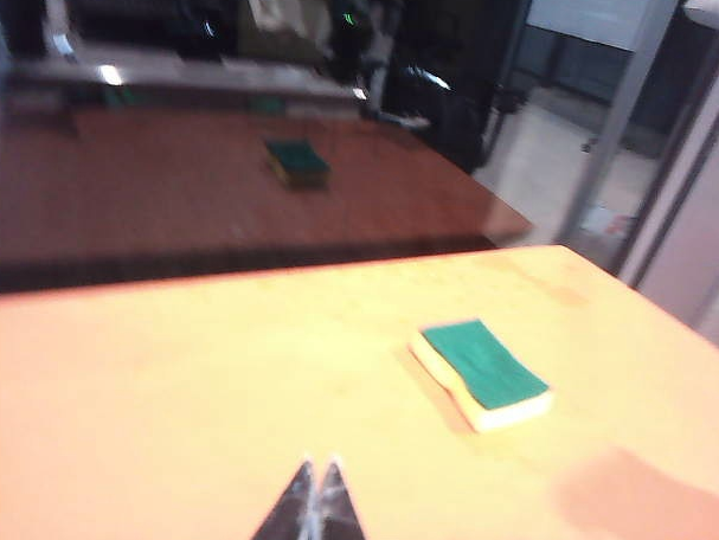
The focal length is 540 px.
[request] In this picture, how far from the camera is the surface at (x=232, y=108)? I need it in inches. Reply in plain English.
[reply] The z-distance from the camera to the surface at (x=232, y=108) is 40.4 inches.
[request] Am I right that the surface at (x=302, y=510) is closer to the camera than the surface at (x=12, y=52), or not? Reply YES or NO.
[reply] YES
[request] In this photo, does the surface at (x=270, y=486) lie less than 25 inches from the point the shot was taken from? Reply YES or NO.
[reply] YES
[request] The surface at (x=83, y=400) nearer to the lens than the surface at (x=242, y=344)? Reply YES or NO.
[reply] YES
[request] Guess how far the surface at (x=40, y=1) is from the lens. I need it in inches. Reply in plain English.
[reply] Relative to the camera, the surface at (x=40, y=1) sits at a depth of 34.6 inches.
